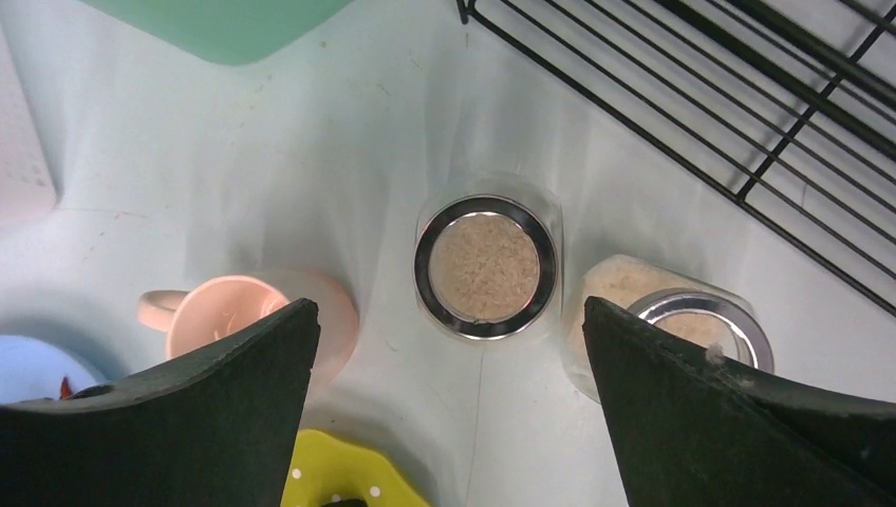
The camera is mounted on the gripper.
<question>Suppose the picture is shown in a mirror. Does the mug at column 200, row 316 then appear on the right? Return JSON.</question>
<answer>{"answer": "yes"}</answer>
<question>Which side should I shove the mug from, right or left, so it slides out of the frame across the more distant side edge? Return JSON.</question>
<answer>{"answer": "left"}</answer>
<question>A card covers exactly one half of the image, left or right. Which half must it be if the part of the blue plate at column 38, row 363 is hidden? Return JSON.</question>
<answer>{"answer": "left"}</answer>
<question>If the screen darkens row by row starting at the top, which of the mug or the jar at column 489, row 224 goes dark first? Return JSON.</question>
<answer>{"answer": "the jar"}</answer>
